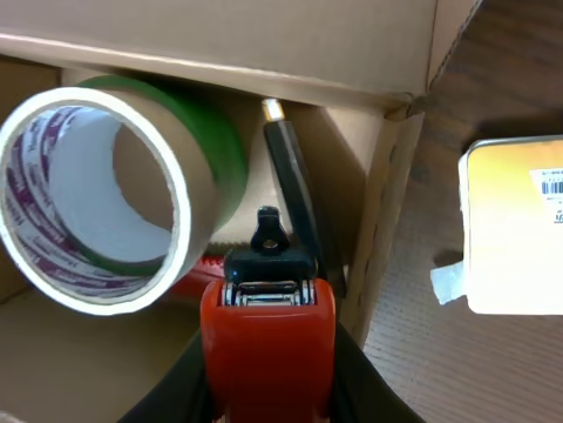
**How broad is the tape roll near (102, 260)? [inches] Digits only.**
4

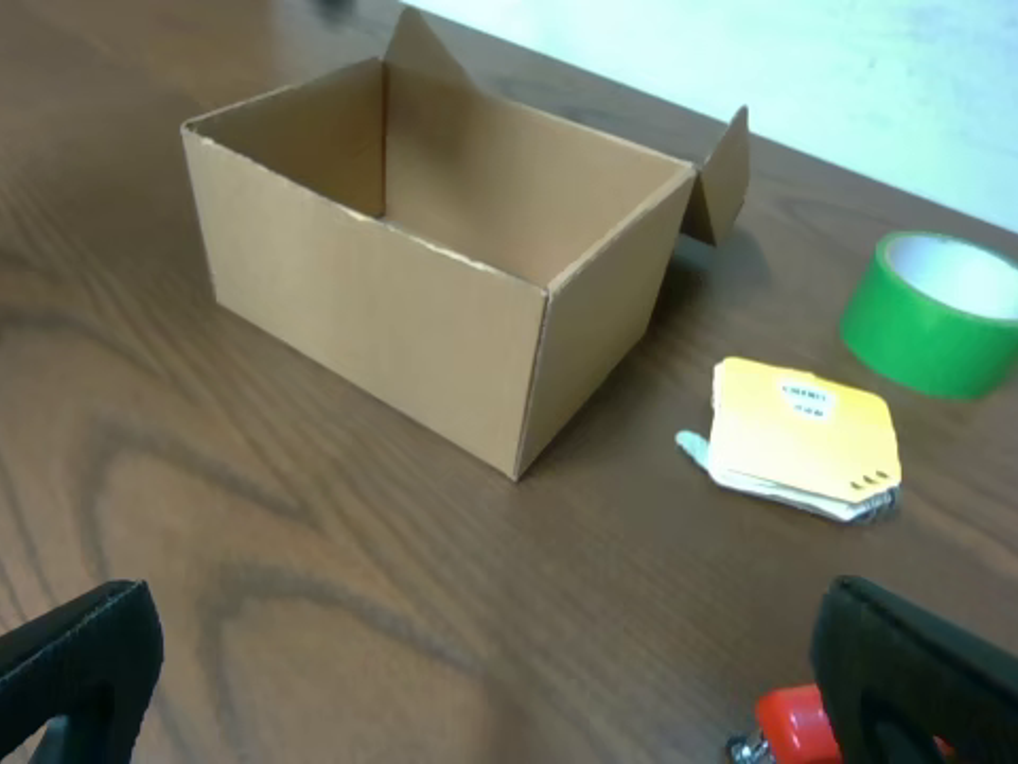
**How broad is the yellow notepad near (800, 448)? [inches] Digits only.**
3

